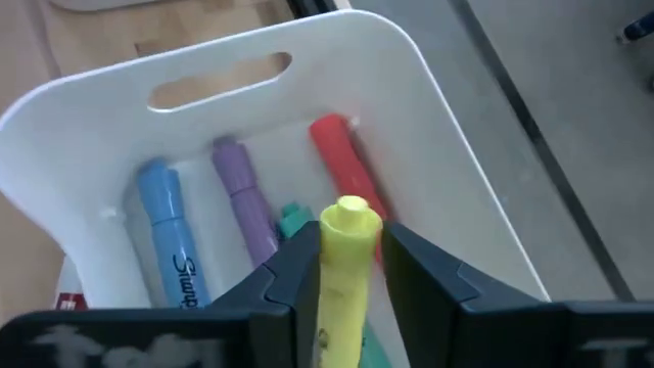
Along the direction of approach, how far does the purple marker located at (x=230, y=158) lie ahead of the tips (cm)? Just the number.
6

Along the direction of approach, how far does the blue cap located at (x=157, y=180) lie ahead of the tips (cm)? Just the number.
4

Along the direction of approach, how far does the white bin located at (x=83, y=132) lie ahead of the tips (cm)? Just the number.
1

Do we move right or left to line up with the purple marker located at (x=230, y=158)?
left

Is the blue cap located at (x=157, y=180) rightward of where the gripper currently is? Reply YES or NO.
NO

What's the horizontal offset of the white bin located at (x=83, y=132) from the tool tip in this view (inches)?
left: 4

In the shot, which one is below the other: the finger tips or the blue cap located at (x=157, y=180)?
the finger tips

